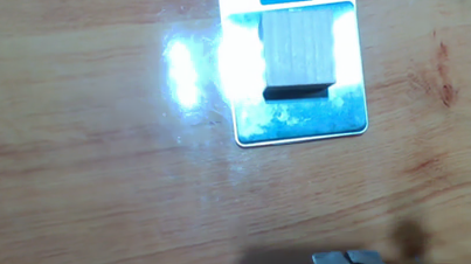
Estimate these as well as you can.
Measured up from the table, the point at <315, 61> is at 3 in.
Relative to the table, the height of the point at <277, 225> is 0 in.
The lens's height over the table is 17 in.
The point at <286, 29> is 3 in above the table.
